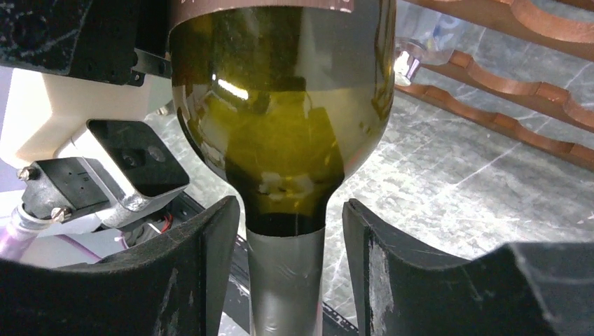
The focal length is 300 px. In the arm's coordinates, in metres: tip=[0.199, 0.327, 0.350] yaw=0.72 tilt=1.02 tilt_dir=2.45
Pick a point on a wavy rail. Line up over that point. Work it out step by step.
Wavy rail: at (539, 96)
Spot straight below the gripper: (290, 204)
Error right in the image ≈ 0.199 m
Error up in the image ≈ 0.107 m
Image right, in the arm's axes = (cos(yaw), sin(yaw)) = (cos(0.72), sin(0.72)) = (0.752, 0.659)
Image up, in the arm's axes = (-sin(yaw), cos(yaw)) = (-0.659, 0.752)
Move = error right × image right + error up × image up = 0.199 × (0.752, 0.659) + 0.107 × (-0.659, 0.752) = (0.079, 0.212) m
Goal = tip + move = (0.199, 0.327) + (0.079, 0.212) = (0.278, 0.539) m
Distance to move = √(0.079² + 0.212²) = 0.226 m
Lined up already (within 0.02 m)? 0.226 ≥ 0.02, so no
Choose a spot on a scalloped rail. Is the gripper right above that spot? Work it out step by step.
Scalloped rail: at (512, 17)
Spot straight below the gripper: (290, 204)
Error right in the image ≈ 0.141 m
Error up in the image ≈ 0.136 m
Image right, in the arm's axes = (cos(yaw), sin(yaw)) = (cos(0.72), sin(0.72)) = (0.752, 0.659)
Image up, in the arm's axes = (-sin(yaw), cos(yaw)) = (-0.659, 0.752)
Move = error right × image right + error up × image up = 0.141 × (0.752, 0.659) + 0.136 × (-0.659, 0.752) = (0.016, 0.195) m
Goal = tip + move = (0.199, 0.327) + (0.016, 0.195) = (0.215, 0.522) m
Distance to move = √(0.016² + 0.195²) = 0.196 m
Lined up (within 0.02 m)? 0.196 ≥ 0.02, so no
